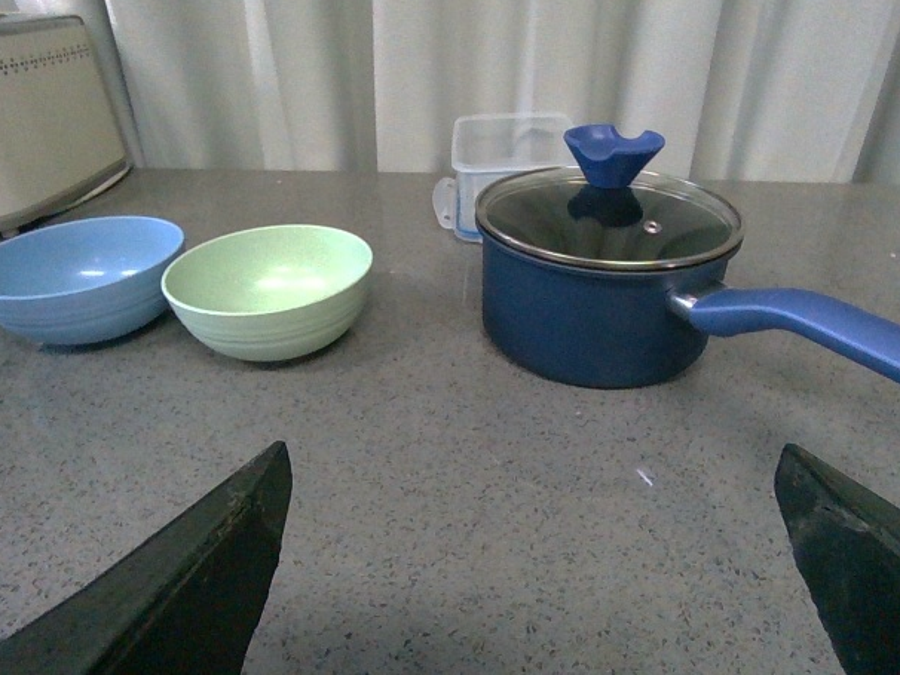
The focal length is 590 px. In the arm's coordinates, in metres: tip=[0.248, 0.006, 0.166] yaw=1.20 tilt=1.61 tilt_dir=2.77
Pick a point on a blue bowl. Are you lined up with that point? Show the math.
Blue bowl: pixel (83, 303)
Spot straight below the gripper: below the image
Offset right in the image ≈ -0.251 m
Offset up in the image ≈ 0.249 m
Image right, in the arm's axes = (cos(yaw), sin(yaw)) = (cos(1.20), sin(1.20)) = (0.362, 0.932)
Image up, in the arm's axes = (-sin(yaw), cos(yaw)) = (-0.932, 0.362)
Move = offset right · image right + offset up · image up = -0.251 · (0.362, 0.932) + 0.249 · (-0.932, 0.362) = (-0.323, -0.144) m
New position = tip + move = (0.248, 0.006) + (-0.323, -0.144) = (-0.075, -0.138) m
Length of the move = √((-0.323)² + (-0.144)²) = 0.354 m
Lined up (within 0.02 m)? 0.354 ≥ 0.02, so no
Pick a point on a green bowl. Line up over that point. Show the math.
Green bowl: pixel (272, 292)
Spot straight below the gripper: below the image
Offset right in the image ≈ -0.160 m
Offset up in the image ≈ 0.322 m
Image right, in the arm's axes = (cos(yaw), sin(yaw)) = (cos(1.20), sin(1.20)) = (0.362, 0.932)
Image up, in the arm's axes = (-sin(yaw), cos(yaw)) = (-0.932, 0.362)
Move = offset right · image right + offset up · image up = -0.160 · (0.362, 0.932) + 0.322 · (-0.932, 0.362) = (-0.358, -0.033) m
New position = tip + move = (0.248, 0.006) + (-0.358, -0.033) = (-0.110, -0.027) m
Length of the move = √((-0.358)² + (-0.033)²) = 0.360 m
Lined up before moving (within 0.02 m)? 0.360 ≥ 0.02, so no
